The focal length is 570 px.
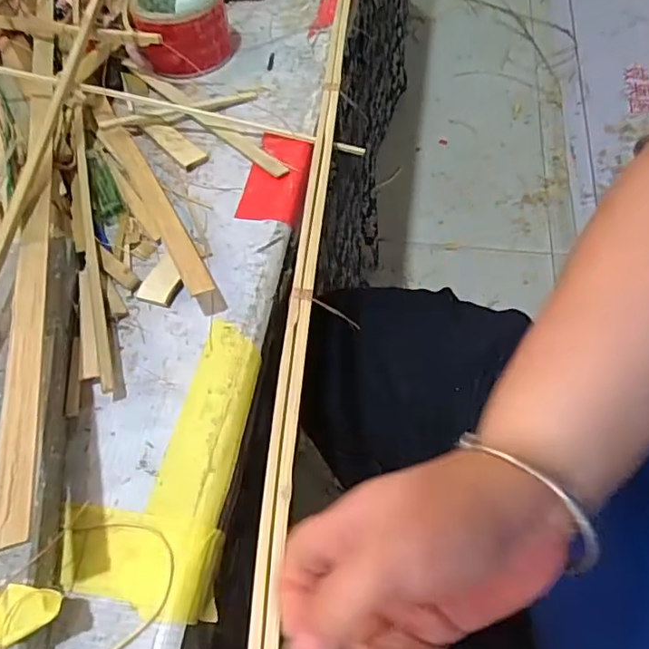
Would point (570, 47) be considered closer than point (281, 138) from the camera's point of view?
No

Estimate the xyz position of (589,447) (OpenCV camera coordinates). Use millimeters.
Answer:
(109, 50, 236)

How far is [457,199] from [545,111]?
1.435 feet

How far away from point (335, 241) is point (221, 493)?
21.72 inches

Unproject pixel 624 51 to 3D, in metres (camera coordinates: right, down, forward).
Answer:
(0.862, -0.785, 1.654)

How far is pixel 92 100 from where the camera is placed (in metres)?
0.513

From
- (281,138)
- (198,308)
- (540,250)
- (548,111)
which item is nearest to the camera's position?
(198,308)

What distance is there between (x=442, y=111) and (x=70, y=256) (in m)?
1.353

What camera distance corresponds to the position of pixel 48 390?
1.137ft

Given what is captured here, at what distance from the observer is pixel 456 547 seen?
21.4 centimetres

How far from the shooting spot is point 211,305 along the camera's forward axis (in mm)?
402

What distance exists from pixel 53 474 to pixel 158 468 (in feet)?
0.190

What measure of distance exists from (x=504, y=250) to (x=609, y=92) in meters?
0.646

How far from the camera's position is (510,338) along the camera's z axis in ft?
1.660

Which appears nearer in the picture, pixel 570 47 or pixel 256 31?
pixel 256 31

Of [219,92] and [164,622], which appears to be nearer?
[164,622]

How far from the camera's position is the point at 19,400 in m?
0.294

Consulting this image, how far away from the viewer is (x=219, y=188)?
1.561ft

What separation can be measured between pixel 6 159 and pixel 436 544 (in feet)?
1.542

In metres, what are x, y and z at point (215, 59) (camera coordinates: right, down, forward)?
(-0.110, -0.266, 0.568)

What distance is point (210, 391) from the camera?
363 mm

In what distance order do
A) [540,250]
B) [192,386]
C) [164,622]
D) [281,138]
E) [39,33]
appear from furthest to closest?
[540,250], [39,33], [281,138], [192,386], [164,622]

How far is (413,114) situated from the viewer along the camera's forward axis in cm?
154.5
